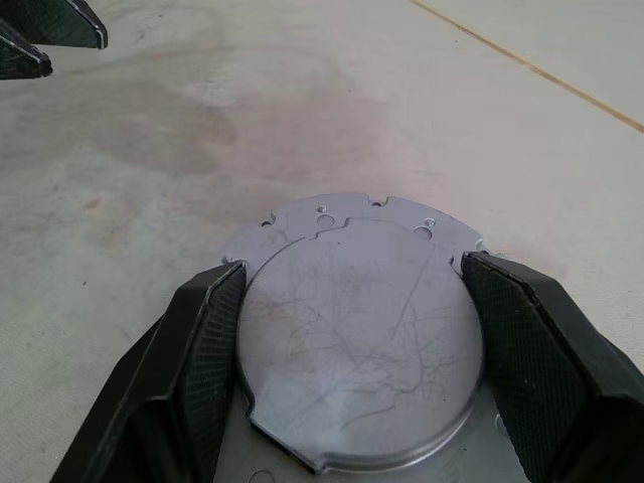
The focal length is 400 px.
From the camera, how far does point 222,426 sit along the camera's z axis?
77 mm

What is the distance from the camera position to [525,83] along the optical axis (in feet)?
0.581

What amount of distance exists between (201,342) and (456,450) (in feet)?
0.176

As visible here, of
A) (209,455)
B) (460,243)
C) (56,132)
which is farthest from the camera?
(56,132)

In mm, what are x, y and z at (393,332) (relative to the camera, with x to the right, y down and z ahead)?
(17, 21, 90)

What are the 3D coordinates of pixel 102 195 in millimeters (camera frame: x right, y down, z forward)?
(-75, -16, 136)

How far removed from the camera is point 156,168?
0.144m

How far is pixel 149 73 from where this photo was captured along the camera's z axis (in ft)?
0.607

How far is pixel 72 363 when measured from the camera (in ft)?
0.319

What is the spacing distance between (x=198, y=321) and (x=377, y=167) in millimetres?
97

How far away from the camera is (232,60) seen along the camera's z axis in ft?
0.631

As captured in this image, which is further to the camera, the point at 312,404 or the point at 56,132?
the point at 56,132

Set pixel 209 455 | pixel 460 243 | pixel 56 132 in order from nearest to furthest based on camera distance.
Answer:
1. pixel 209 455
2. pixel 460 243
3. pixel 56 132

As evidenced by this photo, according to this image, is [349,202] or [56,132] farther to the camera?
[56,132]

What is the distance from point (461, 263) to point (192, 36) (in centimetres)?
18.7

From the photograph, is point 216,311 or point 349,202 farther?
point 349,202

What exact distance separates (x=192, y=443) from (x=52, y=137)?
148 millimetres

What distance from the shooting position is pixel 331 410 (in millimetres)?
79

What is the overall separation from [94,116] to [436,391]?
0.168 meters

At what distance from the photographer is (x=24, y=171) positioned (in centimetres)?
14.4

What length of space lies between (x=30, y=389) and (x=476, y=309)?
0.109m

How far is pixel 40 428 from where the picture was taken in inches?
3.45

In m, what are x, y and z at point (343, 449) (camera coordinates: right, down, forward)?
(0.005, 0.040, 0.074)
